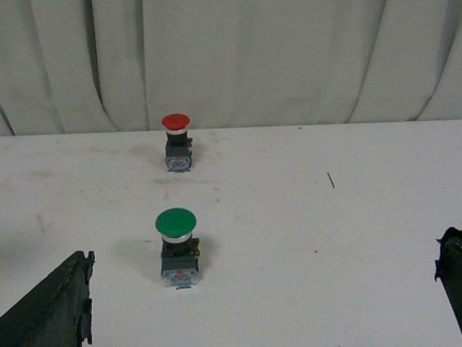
**What's the spacing between the jaw tips and the green button?
(a) 63.8cm (b) 30.7cm (c) 7.1cm (d) 14.8cm**
b

